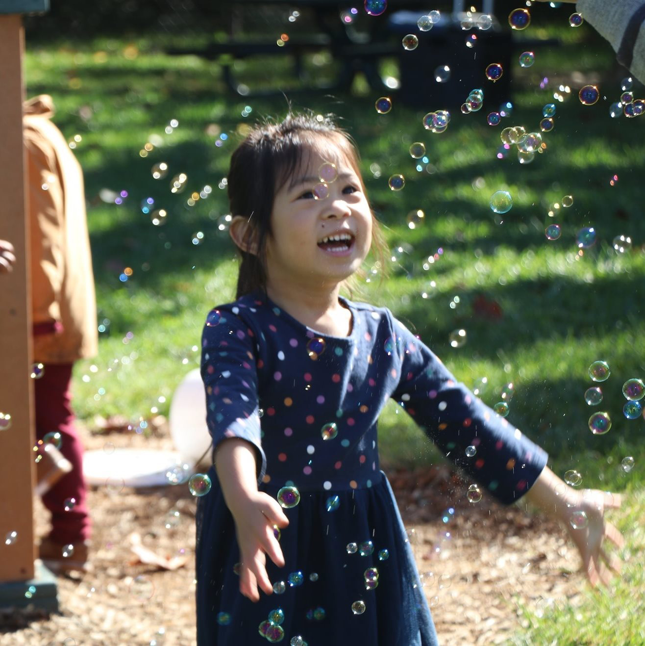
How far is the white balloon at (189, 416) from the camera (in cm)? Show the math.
Edge pixels: (184, 376), (195, 465)
True span: about 34.9 cm
Span in pixels = sqrt((195 - 184)^2 + (465 - 376)^2) = 90 px
Focal length: about 2220 px
Distance = focal length * true span / span in pixels = 2220 * 34.9 / 90 = 860.9 cm
